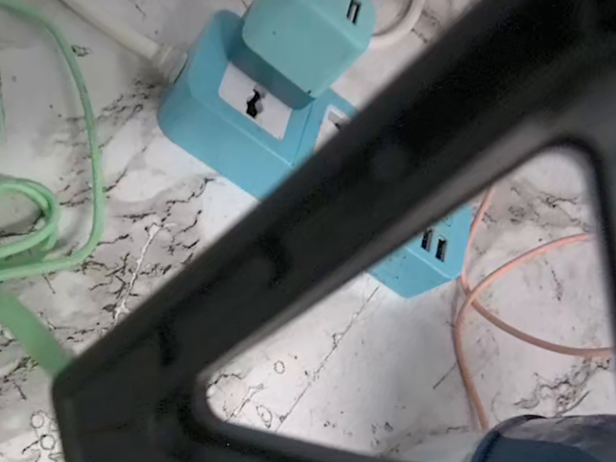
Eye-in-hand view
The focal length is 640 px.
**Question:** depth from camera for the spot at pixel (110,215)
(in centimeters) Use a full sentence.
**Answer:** The camera is separated from the spot at pixel (110,215) by 24.9 centimetres.

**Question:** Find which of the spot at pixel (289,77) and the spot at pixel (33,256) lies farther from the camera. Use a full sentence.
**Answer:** Of the spot at pixel (289,77) and the spot at pixel (33,256), the one sitting further away is the spot at pixel (289,77).

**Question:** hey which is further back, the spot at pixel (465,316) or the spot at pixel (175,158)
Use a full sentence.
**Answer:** Between the spot at pixel (465,316) and the spot at pixel (175,158), the one lying at greater depth is the spot at pixel (465,316).

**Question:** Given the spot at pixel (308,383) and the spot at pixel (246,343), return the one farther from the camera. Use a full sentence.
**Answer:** For the spot at pixel (308,383) versus the spot at pixel (246,343), the deeper object is the spot at pixel (308,383).

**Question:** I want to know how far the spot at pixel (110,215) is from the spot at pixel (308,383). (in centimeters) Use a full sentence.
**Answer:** As the crow flies, the spot at pixel (110,215) to the spot at pixel (308,383) is 11.0 centimetres.

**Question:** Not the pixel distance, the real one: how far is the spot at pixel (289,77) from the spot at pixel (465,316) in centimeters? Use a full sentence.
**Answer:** The straight-line distance between the spot at pixel (289,77) and the spot at pixel (465,316) is 15.8 centimetres.

